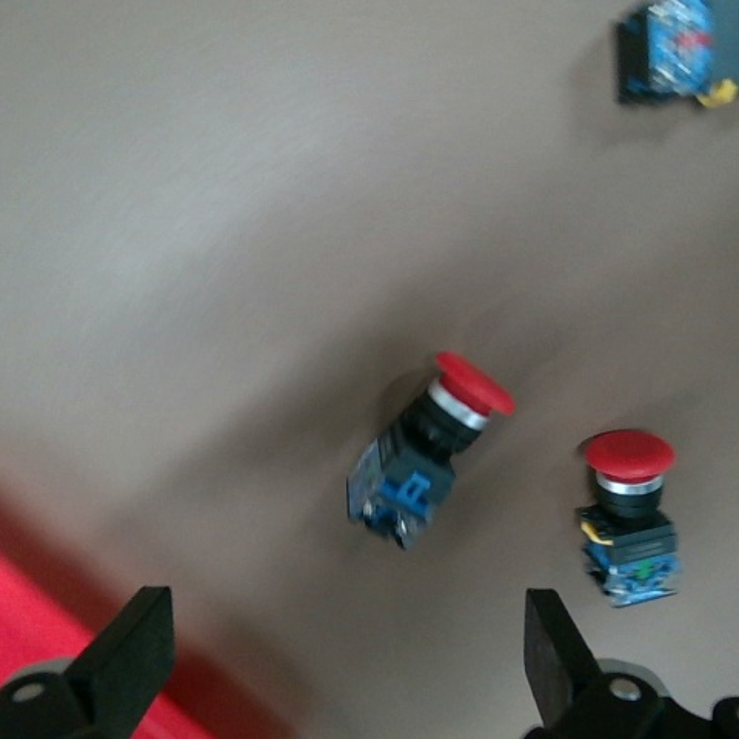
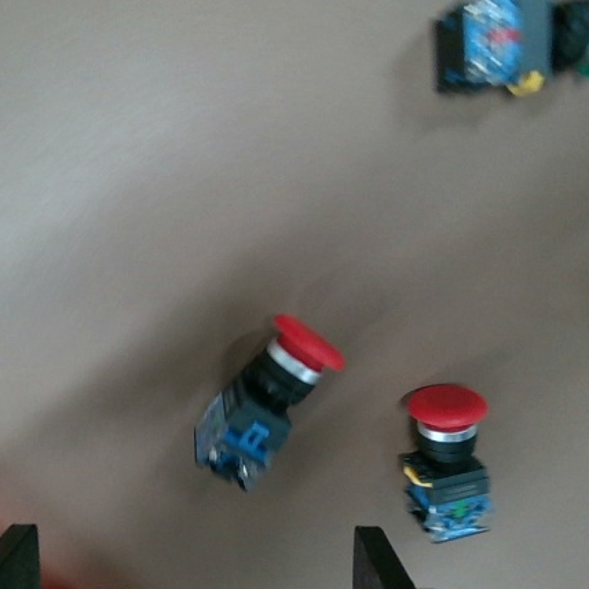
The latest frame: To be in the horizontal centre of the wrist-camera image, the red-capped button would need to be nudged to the left.
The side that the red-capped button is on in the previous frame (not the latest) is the right.
